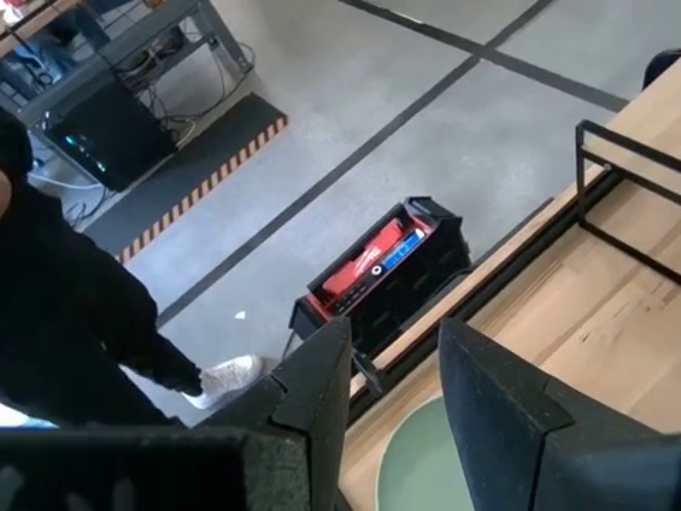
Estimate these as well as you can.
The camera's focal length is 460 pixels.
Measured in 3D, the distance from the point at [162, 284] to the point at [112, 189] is 1.0 m.
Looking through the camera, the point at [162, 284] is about 2.2 m away.
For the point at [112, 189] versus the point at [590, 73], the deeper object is the point at [112, 189].
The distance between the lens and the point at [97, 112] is 2.6 m.
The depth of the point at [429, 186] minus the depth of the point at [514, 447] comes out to 1.8 m.
